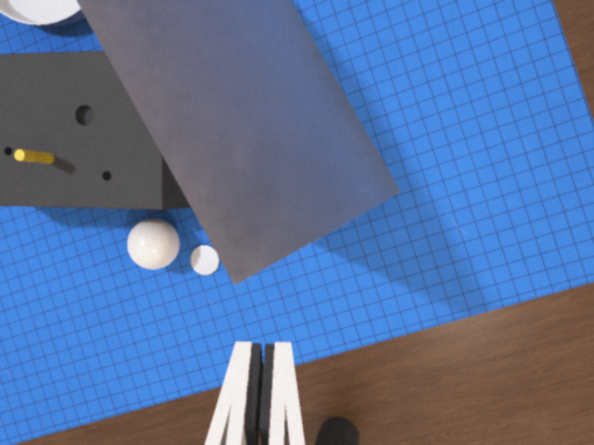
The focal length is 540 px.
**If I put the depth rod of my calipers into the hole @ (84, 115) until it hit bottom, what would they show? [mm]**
5 mm

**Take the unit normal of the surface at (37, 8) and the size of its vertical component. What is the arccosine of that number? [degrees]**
0 degrees

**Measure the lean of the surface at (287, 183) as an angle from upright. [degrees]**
22 degrees

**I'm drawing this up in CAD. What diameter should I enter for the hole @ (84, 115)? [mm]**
11 mm

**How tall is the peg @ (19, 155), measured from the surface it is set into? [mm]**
24 mm

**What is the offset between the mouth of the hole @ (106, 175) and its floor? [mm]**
5 mm

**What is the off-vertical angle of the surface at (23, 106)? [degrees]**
90 degrees

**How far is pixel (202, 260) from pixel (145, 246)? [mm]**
40 mm

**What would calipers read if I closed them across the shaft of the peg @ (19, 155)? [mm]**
6 mm

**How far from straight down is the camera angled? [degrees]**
11 degrees

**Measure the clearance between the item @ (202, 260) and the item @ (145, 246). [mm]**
9 mm

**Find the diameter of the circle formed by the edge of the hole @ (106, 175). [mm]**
5 mm

